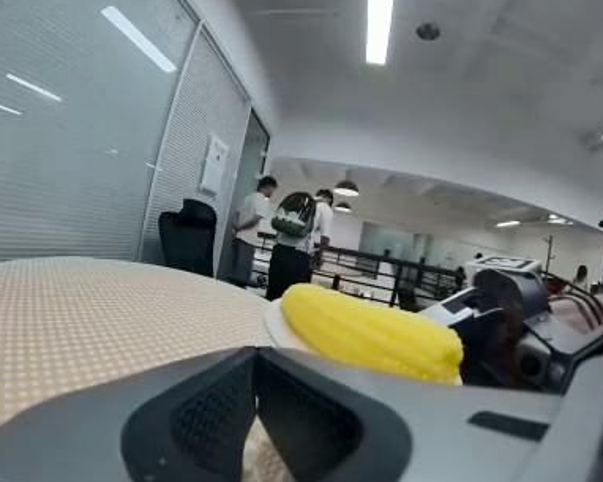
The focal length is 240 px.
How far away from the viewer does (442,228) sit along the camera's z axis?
3.95 m

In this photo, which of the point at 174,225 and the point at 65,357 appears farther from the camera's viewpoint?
the point at 174,225

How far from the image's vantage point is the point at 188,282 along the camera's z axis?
2.801 feet

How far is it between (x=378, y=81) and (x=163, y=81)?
3062mm

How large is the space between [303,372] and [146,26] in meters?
1.58

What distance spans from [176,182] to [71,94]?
85.6cm

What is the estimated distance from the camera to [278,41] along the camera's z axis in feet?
8.23

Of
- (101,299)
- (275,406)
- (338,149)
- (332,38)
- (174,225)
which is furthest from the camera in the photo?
(338,149)

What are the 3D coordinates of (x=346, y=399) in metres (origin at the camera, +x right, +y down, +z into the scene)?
(0.016, 0.051, 0.071)

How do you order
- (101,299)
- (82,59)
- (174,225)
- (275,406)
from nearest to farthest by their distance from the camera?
(275,406) < (101,299) < (82,59) < (174,225)

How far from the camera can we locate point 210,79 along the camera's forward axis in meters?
1.51

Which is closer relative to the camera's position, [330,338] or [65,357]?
[330,338]

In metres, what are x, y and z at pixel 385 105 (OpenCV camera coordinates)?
(1.227, -1.842, 3.059)

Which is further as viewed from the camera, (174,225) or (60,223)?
(174,225)

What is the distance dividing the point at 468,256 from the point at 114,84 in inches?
196.97

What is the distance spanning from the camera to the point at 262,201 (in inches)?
113.48

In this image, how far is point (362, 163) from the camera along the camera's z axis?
3120 millimetres

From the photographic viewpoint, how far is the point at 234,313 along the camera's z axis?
681 mm

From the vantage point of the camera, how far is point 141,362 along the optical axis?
0.32 m

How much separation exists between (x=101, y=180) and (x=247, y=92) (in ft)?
5.82

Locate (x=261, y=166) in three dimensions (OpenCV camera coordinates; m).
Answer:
(-0.534, -1.033, 3.186)

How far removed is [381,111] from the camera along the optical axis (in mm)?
3072

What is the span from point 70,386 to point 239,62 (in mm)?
2481
